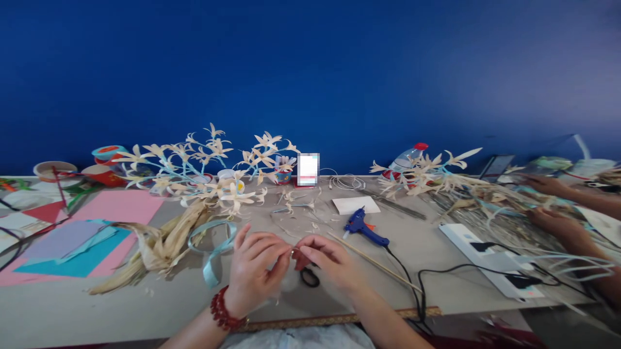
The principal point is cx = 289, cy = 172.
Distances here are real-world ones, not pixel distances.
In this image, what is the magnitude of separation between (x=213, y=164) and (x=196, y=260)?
0.339m

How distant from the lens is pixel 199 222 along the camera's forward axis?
0.422 metres

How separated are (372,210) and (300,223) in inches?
9.51

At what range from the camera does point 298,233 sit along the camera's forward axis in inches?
16.30

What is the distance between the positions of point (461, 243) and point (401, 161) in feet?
1.106

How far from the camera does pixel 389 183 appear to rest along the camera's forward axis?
52.2 centimetres

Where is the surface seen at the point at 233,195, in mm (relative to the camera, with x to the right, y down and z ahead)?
(-88, 48, 239)

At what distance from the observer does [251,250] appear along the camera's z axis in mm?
228

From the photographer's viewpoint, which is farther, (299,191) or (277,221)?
(299,191)

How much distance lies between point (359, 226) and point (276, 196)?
0.905 feet

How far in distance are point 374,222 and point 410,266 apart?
14.3 cm

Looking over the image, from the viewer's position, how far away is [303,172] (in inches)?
20.71

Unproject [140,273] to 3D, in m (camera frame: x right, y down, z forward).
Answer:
(-0.315, 0.284, 0.320)

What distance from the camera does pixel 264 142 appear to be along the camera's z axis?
0.353 m

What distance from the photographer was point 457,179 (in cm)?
36.6

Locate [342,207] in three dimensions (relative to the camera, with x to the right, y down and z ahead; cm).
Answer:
(17.0, 15.0, 48.7)

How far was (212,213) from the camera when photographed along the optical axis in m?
0.453

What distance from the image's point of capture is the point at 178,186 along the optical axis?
0.993 ft

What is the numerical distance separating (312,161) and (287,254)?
1.229 ft
